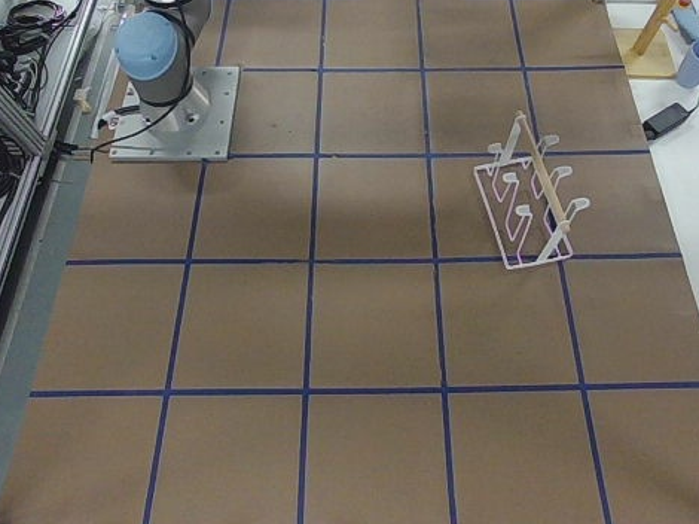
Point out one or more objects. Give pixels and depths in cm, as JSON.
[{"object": "black power adapter", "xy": [653, 125], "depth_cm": 128.2}, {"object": "white wire cup rack", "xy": [519, 188], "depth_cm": 114.0}, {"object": "wooden mug tree stand", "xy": [646, 49], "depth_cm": 139.5}]
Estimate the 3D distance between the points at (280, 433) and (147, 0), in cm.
83.9
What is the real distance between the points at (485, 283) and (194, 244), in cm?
57.2
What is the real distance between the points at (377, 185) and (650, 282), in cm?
55.7
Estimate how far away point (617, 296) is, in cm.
102.2
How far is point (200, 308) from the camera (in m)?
1.02
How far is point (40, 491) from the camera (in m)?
0.87
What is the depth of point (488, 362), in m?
0.96
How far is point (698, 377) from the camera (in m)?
0.95
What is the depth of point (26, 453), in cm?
90.0
